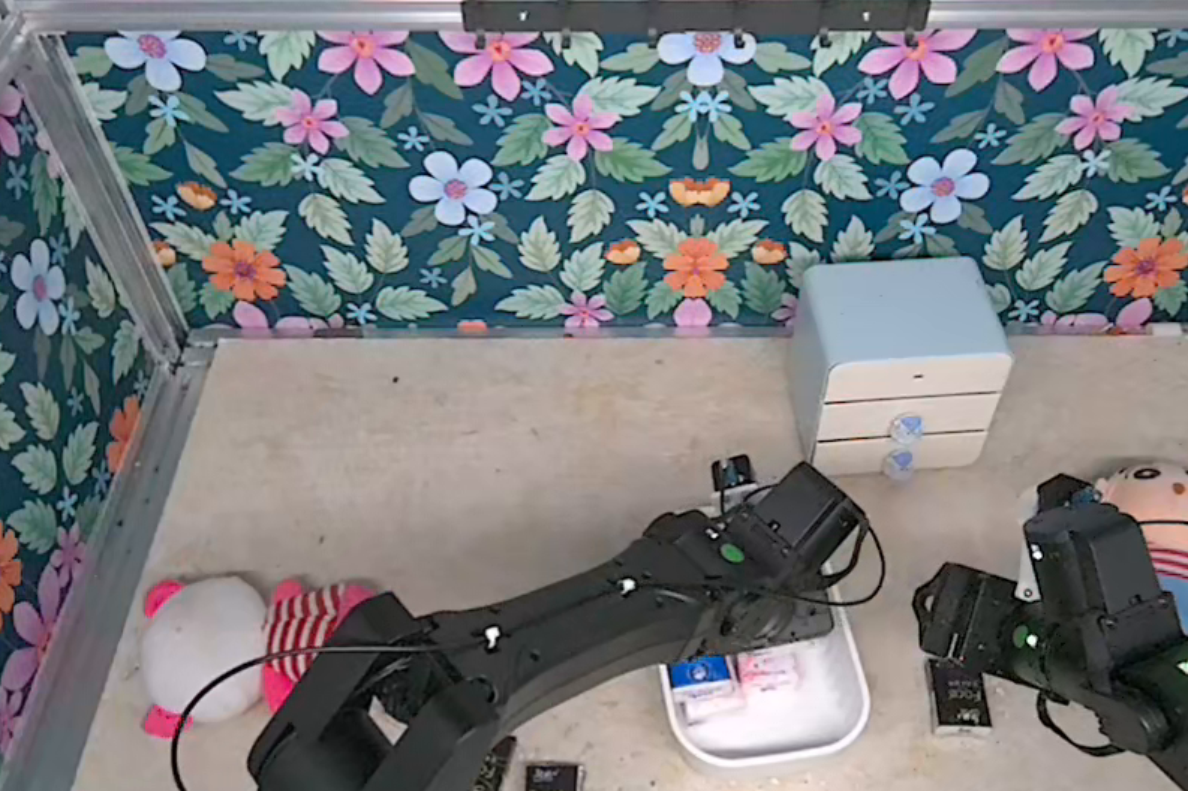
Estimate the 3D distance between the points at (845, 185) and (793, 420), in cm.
24.7
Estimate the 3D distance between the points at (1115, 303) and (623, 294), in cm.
55.8
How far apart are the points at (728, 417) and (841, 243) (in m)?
0.224
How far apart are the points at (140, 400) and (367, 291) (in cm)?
28.3
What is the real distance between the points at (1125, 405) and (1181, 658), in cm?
62.8
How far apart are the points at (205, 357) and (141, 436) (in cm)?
11.0
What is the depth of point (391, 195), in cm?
112.3
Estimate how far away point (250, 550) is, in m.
1.051
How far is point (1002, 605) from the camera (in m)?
0.752
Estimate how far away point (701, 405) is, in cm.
116.7
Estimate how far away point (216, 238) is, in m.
1.167
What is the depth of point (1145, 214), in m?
1.150
